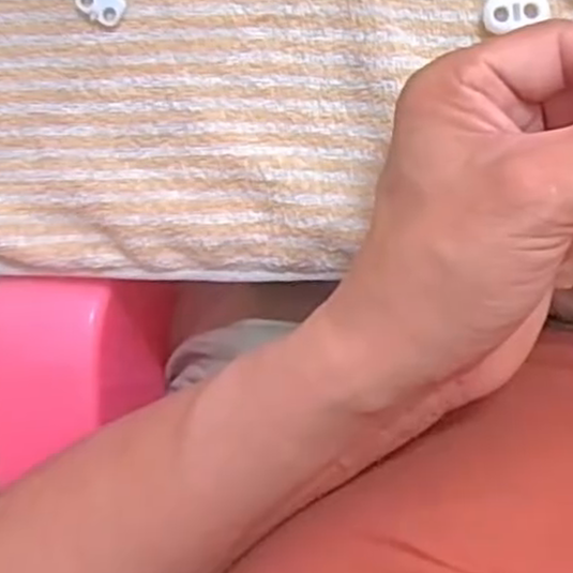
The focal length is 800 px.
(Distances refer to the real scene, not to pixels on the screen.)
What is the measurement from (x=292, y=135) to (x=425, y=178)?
0.08m

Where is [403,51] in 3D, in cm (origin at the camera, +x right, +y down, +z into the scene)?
(4.2, -8.4, 27.4)

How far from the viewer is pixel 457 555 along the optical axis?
250 mm

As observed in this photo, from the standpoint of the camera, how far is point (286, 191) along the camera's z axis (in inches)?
11.50

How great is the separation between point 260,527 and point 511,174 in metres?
0.14

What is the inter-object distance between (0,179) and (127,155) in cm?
5.4

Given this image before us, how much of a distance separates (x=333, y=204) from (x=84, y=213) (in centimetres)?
9.6

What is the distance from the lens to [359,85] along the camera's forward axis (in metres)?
0.28

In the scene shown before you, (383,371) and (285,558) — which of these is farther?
(285,558)

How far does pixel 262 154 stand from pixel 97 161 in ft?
0.21

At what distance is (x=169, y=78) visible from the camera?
0.29m

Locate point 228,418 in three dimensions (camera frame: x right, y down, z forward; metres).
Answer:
(-0.017, 0.039, 0.257)

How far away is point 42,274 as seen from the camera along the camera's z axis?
321mm

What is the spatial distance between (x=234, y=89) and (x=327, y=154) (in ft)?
0.14

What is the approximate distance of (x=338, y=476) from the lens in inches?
10.58

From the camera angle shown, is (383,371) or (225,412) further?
(225,412)

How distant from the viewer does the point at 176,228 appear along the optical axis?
30.5 cm

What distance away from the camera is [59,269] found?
1.044 feet

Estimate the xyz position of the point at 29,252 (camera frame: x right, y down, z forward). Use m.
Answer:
(-0.099, -0.015, 0.317)

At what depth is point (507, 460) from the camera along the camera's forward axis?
0.27 metres
